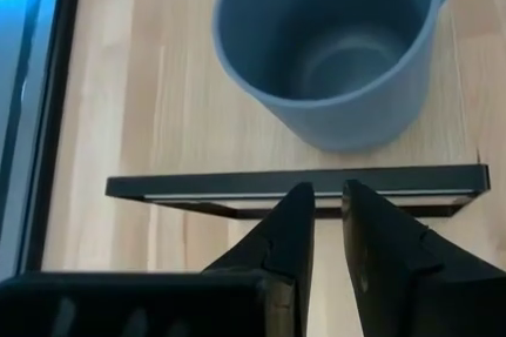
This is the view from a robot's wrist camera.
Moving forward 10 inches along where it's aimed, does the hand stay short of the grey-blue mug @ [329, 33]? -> no
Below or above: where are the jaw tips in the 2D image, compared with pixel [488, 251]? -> above
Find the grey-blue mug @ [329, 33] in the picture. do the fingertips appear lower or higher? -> lower
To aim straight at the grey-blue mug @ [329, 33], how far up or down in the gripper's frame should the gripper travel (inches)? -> 1.4 inches up
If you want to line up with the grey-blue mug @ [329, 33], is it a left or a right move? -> right
